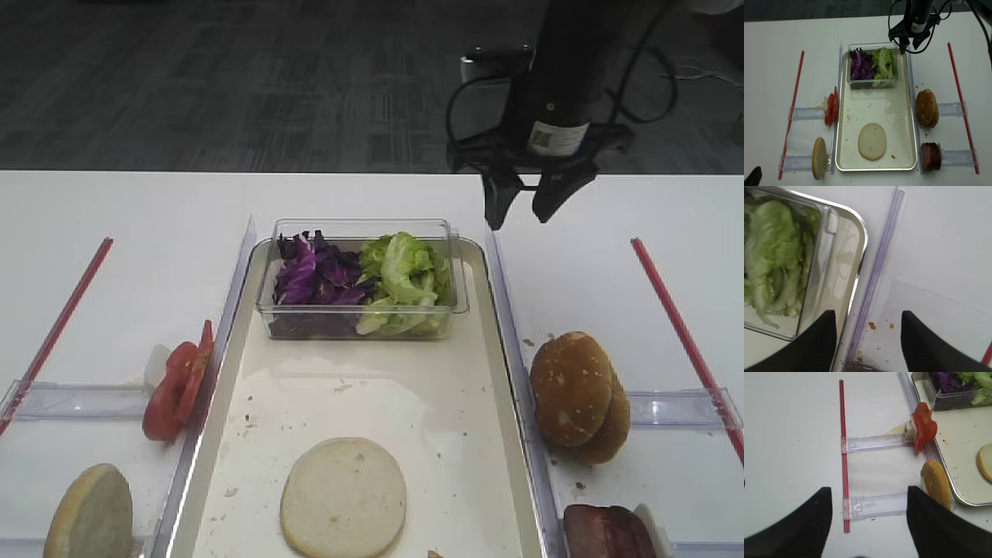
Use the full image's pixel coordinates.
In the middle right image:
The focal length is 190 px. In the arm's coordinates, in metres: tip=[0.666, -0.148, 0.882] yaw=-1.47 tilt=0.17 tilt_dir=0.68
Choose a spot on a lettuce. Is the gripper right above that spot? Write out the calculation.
Lettuce: at (771, 251)
Going straight down, the gripper lands at: (876, 279)
Error right in the picture ≈ -0.095 m
Error up in the picture ≈ 0.038 m
Picture right, in the arm's axes = (cos(yaw), sin(yaw)) = (cos(-1.47), sin(-1.47)) = (0.101, -0.995)
Picture up, in the arm's axes = (-sin(yaw), cos(yaw)) = (0.995, 0.101)
Move = error right × picture right + error up × picture up = -0.095 × (0.101, -0.995) + 0.038 × (0.995, 0.101) = (0.028, 0.098) m
Target = tip + move = (0.666, -0.148) + (0.028, 0.098) = (0.694, -0.050) m
Length of the move = √(0.028² + 0.098²) = 0.102 m
Lined up (within 0.02 m)? 0.102 ≥ 0.02, so no
